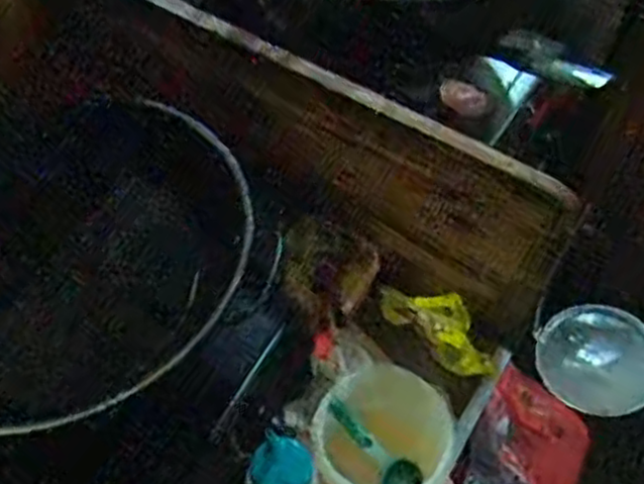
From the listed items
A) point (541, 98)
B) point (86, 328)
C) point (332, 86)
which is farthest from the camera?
point (541, 98)

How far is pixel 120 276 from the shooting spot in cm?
72.0

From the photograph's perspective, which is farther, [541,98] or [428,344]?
[541,98]

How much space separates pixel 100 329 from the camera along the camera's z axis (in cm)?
71.3

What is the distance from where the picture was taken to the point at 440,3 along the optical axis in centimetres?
75.4

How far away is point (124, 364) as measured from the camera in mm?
712

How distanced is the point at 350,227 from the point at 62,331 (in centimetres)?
29.4

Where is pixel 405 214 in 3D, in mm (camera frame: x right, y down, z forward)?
(78, -26, 709)

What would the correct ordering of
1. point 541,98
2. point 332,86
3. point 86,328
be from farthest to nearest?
point 541,98, point 86,328, point 332,86

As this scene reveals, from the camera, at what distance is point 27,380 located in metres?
0.680

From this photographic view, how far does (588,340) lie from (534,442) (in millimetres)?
226

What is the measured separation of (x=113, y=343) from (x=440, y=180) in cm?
34.0

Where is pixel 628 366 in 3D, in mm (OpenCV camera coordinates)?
(287, 116, 699)

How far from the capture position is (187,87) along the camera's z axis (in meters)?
0.766

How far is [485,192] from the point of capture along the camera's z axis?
0.633m

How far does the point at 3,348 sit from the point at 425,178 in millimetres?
404

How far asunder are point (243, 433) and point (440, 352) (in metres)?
0.216

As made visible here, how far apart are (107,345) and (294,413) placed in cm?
18.7

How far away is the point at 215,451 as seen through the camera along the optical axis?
27.11 inches

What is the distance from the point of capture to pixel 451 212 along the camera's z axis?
674 millimetres

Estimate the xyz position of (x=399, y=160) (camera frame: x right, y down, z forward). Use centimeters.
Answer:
(6.7, -7.1, 65.5)

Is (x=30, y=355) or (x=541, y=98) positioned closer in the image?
(x=30, y=355)
